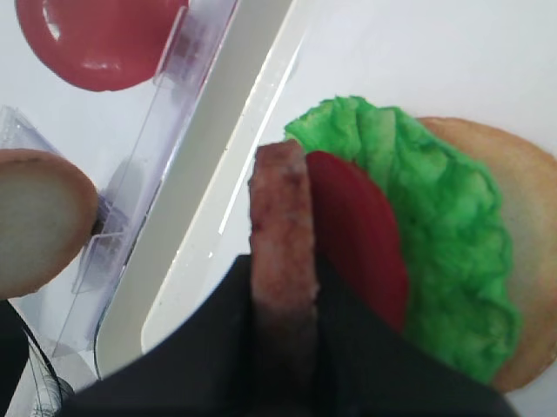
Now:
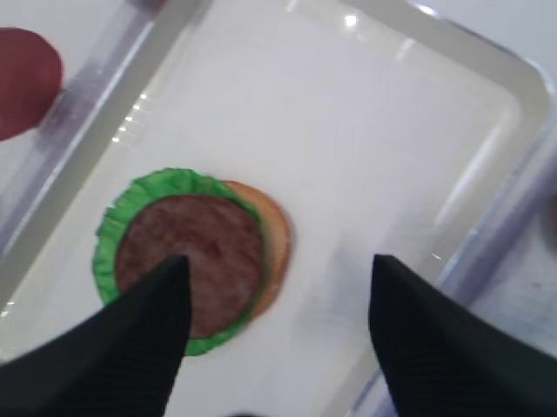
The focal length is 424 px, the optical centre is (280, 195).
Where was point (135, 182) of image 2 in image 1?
[288, 128]
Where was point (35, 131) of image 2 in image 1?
[164, 76]
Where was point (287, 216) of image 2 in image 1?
out of view
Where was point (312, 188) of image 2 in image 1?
out of view
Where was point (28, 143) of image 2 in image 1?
[161, 94]
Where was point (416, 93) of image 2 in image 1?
out of view
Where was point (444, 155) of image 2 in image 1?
out of view
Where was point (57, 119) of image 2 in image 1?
[191, 56]
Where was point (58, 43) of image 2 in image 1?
out of view
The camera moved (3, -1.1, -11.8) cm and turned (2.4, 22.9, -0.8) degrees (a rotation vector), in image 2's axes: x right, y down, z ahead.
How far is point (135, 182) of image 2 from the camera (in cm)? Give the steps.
Match in image 1: (288, 128)
Lens distortion: small
Corrected for the turn = (288, 128) rotated by (-2.4, -22.9, 0.8) degrees = (112, 141)
Disparity in y = 141 - 182 = -41 px
Pixels from centre = 141 - 195 = -54 px
Depth = (focal length · move down - pixels from centre · move ahead) / disparity = (424 · (-1.1) - (-54) · (-11.8)) / (-41) = (-466.4 - 637.2) / (-41) = -1103.6 / (-41) = 26.9 cm
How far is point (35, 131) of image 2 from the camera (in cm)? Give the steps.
Match in image 1: (164, 76)
Lens distortion: small
Corrected for the turn = (164, 76) rotated by (-2.4, -22.9, 0.8) degrees = (-48, 68)
Disparity in x = -48 - 35 = -83 px
Pixels from centre = -48 - 280 = -328 px
Depth = (focal length · move right - pixels from centre · move ahead) / disparity = (424 · 3 - (-328) · (-11.8)) / (-83) = (1272 - 3870.4) / (-83) = -2598.4 / (-83) = 31.3 cm
